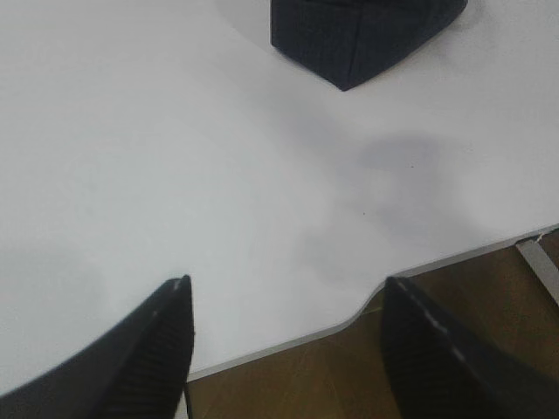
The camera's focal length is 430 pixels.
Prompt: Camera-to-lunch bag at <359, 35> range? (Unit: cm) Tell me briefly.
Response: 43.2 cm, roughly.

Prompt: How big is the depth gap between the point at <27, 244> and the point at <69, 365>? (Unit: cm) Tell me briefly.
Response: 28.7 cm farther.

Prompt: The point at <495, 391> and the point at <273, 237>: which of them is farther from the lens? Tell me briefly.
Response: The point at <273, 237> is deeper.

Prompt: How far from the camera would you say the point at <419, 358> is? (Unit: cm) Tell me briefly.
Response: 10.7 cm or so.

